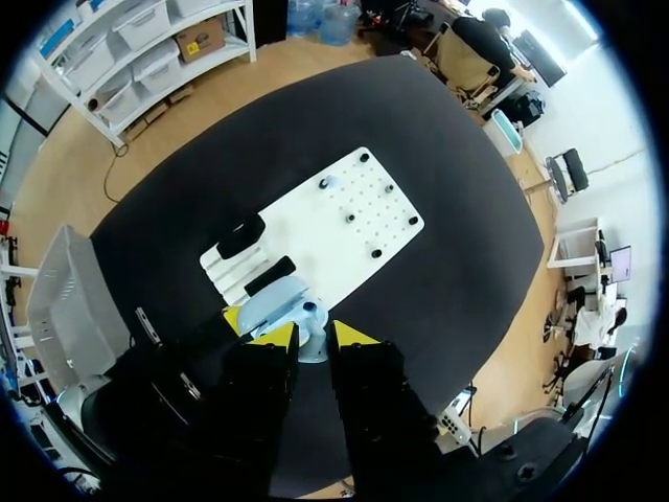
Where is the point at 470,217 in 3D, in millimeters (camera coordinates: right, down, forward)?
(280, -51, 344)

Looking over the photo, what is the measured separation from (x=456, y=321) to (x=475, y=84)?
5.433ft

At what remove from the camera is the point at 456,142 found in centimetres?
36.7

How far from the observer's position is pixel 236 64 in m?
1.142

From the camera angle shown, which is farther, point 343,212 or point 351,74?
point 351,74

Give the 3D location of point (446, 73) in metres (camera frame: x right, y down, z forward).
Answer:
(0.960, -1.305, 1.104)

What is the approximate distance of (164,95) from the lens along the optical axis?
91.6 centimetres

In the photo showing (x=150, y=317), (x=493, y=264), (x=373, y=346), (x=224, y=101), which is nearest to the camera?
(x=373, y=346)

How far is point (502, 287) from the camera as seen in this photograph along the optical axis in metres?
0.340

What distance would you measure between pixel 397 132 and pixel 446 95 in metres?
0.247

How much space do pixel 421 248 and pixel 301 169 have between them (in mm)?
218

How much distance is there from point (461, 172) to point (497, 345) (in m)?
0.376

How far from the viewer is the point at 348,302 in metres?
0.292

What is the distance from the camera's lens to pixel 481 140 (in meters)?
0.386

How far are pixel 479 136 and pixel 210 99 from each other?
147.0 cm

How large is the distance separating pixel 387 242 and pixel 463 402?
0.978 meters

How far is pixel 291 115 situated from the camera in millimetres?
321

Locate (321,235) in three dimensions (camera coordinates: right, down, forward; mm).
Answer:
(0, -11, 293)

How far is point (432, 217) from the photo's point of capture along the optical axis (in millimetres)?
330

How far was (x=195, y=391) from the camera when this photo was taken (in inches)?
4.57

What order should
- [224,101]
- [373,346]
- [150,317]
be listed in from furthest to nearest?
1. [224,101]
2. [150,317]
3. [373,346]

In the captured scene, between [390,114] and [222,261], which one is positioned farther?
[390,114]
